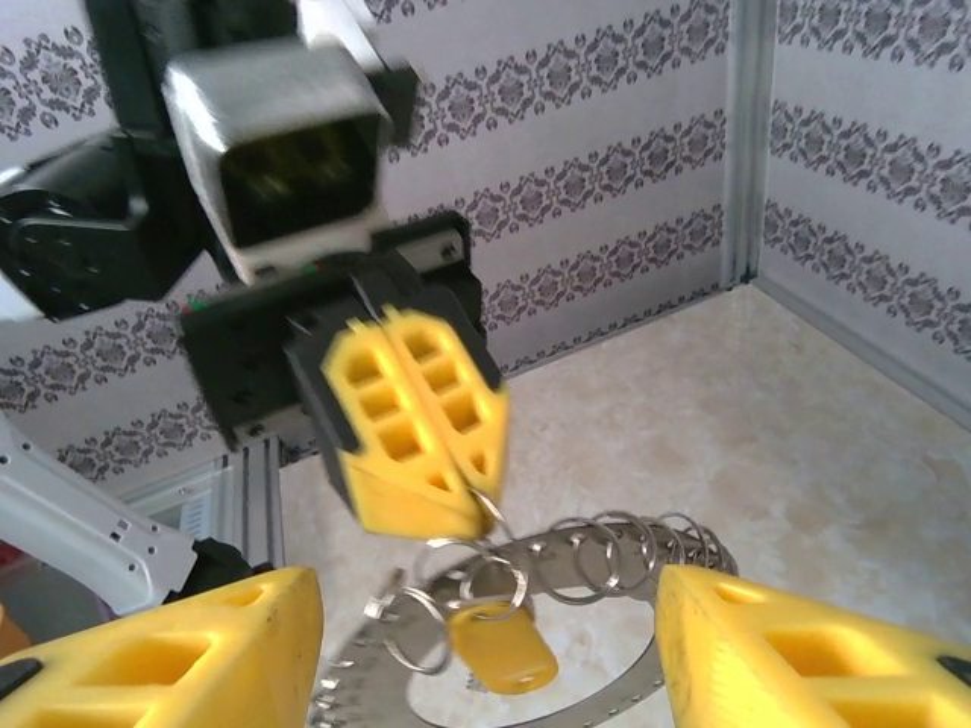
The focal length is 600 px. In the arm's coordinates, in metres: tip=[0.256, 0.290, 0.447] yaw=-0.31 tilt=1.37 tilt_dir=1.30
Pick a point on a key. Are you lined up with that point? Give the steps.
Key: at (501, 648)
Where the gripper would land, going straight down: below the picture
Offset right in the picture ≈ -0.010 m
Offset up in the picture ≈ 0.025 m
Picture right, in the arm's axes = (cos(yaw), sin(yaw)) = (cos(-0.31), sin(-0.31)) = (0.952, -0.305)
Picture up, in the arm's axes = (-sin(yaw), cos(yaw)) = (0.305, 0.952)
Move = offset right × picture right + offset up × picture up = -0.010 × (0.952, -0.305) + 0.025 × (0.305, 0.952) = (-0.002, 0.027) m
New position = tip + move = (0.256, 0.290) + (-0.002, 0.027) = (0.254, 0.317) m
Length of the move = √((-0.002)² + 0.027²) = 0.027 m
Lined up (within 0.02 m)? 0.027 ≥ 0.02, so no
